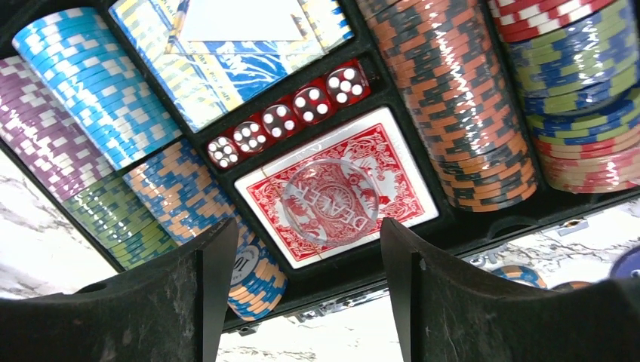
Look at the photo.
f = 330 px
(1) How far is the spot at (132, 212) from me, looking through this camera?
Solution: 7.1 inches
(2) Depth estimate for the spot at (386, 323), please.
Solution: 9.6 inches
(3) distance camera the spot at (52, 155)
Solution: 6.4 inches
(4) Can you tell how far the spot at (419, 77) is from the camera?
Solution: 4.9 inches
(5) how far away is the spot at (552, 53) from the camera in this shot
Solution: 4.5 inches
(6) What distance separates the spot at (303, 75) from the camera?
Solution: 5.9 inches
